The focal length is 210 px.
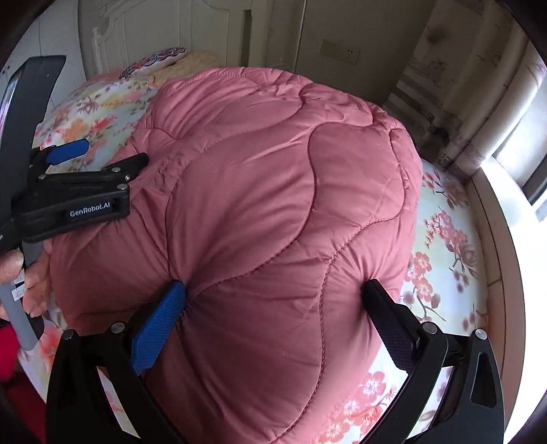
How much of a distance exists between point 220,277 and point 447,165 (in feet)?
1.50

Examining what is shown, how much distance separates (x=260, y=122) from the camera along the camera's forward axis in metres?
0.14

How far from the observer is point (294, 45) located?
71.1 cm

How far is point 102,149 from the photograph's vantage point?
0.881ft

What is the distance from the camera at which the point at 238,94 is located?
0.15 m

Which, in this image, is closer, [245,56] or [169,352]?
[169,352]

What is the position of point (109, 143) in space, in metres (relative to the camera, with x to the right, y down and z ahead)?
(-0.299, -0.150, 0.277)

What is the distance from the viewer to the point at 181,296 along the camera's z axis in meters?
0.10

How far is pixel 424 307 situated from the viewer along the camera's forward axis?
0.17 m

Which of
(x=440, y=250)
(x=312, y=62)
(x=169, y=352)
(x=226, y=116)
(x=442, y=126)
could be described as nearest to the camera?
(x=169, y=352)

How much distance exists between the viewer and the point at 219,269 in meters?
0.10

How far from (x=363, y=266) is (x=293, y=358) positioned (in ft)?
0.20

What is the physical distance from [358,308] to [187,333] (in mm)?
89

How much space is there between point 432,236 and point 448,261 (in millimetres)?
40

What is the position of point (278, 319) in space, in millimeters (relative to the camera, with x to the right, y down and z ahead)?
(2, 41, 86)

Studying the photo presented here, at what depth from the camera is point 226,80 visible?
0.16 metres

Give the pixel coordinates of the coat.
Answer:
(274, 171)

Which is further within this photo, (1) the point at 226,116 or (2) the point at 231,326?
(1) the point at 226,116
